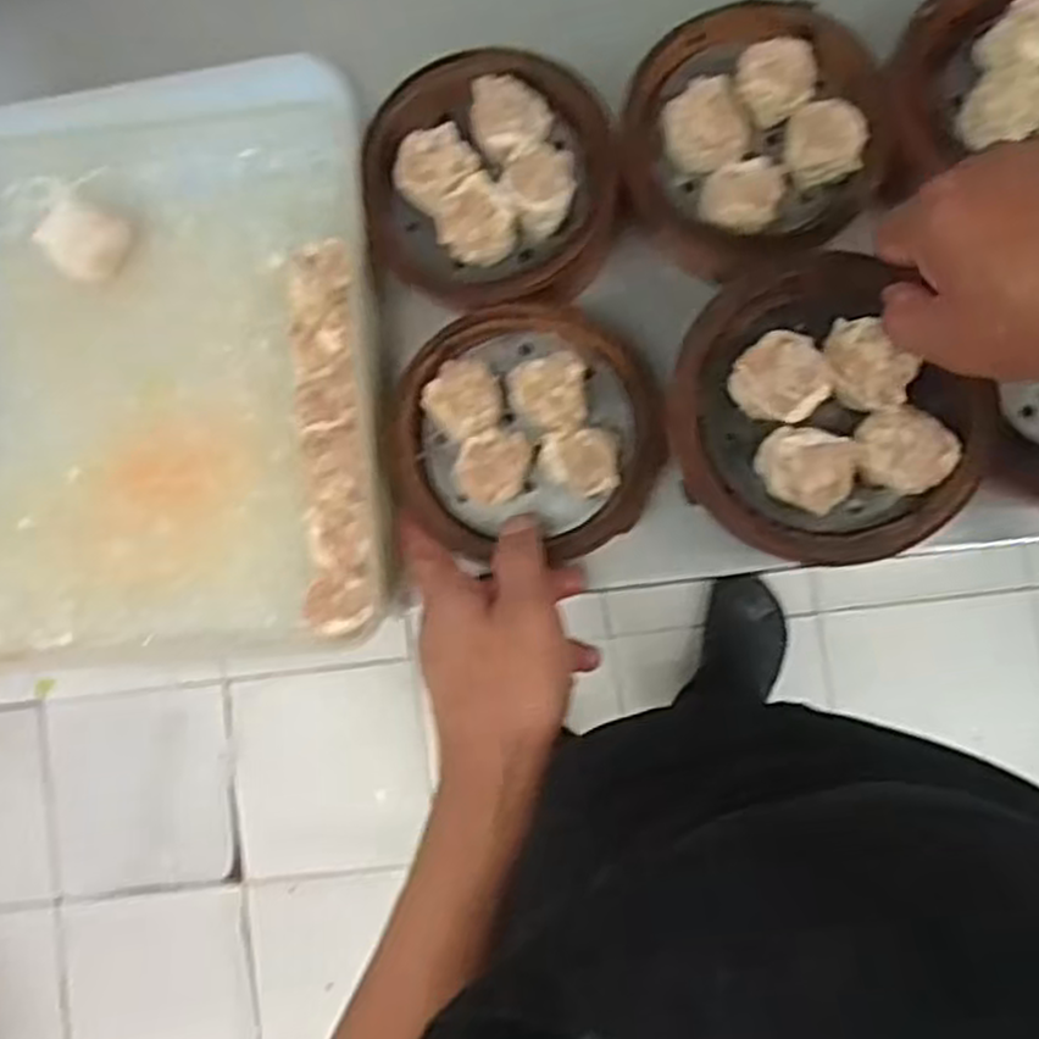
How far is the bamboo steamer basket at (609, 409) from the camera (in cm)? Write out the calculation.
Edge pixels: (388, 433), (666, 435)
Physical size ≈ 15.2 cm
Size in pixels = √((666 − 388)² + (435 − 433)²) = 278 px
Focal length ≈ 920 px
Distance = focal length × physical size / size in pixels = 920 × 15.2 / 278 = 50.3 cm
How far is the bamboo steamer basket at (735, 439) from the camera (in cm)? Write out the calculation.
Edge pixels: (666, 408), (998, 408)
Physical size ≈ 15.4 cm
Size in pixels = 998 − 666 = 332 px
Distance = focal length × physical size / size in pixels = 920 × 15.4 / 332 = 42.7 cm
